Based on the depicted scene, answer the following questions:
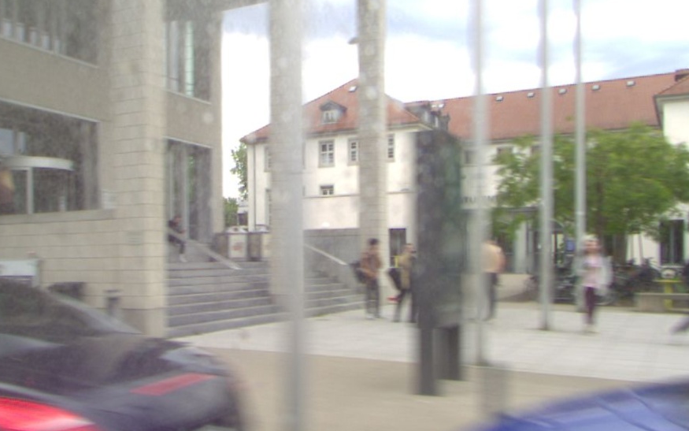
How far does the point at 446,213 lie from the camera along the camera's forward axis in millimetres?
8187

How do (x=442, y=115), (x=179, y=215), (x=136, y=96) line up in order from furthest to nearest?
1. (x=442, y=115)
2. (x=179, y=215)
3. (x=136, y=96)

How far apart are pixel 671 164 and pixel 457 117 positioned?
52.4 metres

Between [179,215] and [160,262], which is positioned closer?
[160,262]

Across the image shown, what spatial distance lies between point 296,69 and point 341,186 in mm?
58109

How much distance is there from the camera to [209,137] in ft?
77.8

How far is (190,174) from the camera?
24.0 meters

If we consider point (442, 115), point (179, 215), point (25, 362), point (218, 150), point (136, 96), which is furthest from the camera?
point (442, 115)

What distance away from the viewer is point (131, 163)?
12.0 meters

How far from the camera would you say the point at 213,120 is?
2408 cm

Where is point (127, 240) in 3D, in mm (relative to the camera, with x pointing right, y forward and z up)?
(-3459, 11930, -375)

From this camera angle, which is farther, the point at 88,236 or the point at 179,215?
the point at 179,215

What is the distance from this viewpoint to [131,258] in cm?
1190

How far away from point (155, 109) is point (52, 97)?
21.4 feet

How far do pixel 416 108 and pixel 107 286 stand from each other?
55.7 metres

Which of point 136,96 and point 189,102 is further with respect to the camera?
point 189,102

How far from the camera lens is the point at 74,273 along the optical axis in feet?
40.6

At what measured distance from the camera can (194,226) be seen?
24.0 m

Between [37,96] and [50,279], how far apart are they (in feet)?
19.8

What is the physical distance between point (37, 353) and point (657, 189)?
21.1 m

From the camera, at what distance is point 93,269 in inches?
480

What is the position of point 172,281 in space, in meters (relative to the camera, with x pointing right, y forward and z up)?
(-3.46, 15.18, -1.26)

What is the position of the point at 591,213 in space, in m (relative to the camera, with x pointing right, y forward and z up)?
(6.87, 23.50, -0.01)
